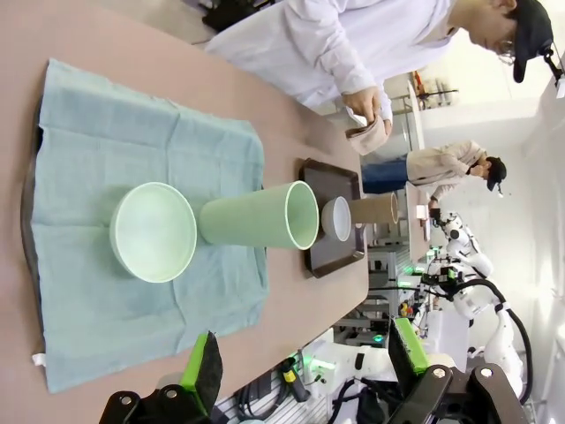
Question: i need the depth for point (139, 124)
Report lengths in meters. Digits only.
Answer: 0.396

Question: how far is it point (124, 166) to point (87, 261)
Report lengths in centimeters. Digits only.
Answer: 13.2

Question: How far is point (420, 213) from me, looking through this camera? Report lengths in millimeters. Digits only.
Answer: 2394

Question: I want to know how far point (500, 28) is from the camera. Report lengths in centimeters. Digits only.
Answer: 55.2

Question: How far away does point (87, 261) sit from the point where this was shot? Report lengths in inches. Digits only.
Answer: 12.7

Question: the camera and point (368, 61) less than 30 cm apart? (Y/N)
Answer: N

